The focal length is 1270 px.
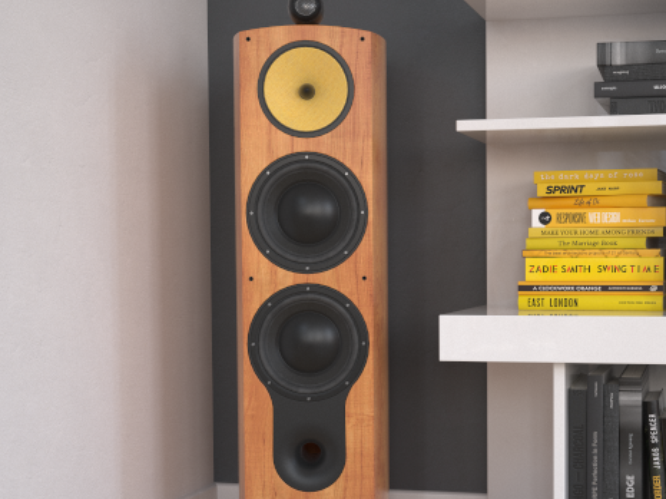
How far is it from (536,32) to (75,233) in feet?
3.33

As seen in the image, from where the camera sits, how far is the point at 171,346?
8.65 feet

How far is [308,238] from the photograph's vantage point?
2.33 meters

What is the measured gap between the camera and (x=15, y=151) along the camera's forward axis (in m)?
2.09

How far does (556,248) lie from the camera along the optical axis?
2.37 meters

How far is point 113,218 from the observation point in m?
2.41

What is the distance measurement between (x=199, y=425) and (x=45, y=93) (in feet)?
2.92

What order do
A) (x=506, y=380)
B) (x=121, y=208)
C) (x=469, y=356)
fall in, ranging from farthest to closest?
1. (x=506, y=380)
2. (x=121, y=208)
3. (x=469, y=356)

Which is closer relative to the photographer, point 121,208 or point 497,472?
point 121,208

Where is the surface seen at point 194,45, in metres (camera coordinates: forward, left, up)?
(2.77, 0.29, 0.43)

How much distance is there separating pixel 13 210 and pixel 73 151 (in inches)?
8.8

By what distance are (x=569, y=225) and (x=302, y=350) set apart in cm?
55

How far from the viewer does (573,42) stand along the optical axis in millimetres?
2575

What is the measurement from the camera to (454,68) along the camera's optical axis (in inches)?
105

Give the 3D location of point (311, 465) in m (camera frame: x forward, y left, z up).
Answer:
(2.33, 0.04, -0.40)

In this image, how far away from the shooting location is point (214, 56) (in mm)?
2836

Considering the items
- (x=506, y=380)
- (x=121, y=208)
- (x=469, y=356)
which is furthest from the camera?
(x=506, y=380)

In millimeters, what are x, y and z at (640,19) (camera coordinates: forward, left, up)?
(2534, -617, 460)

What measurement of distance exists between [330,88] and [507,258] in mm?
560

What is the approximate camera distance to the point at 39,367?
2.15 m

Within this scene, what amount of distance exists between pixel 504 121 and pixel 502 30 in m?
0.37

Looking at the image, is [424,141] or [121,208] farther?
[424,141]

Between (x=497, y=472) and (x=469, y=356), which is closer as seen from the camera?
(x=469, y=356)
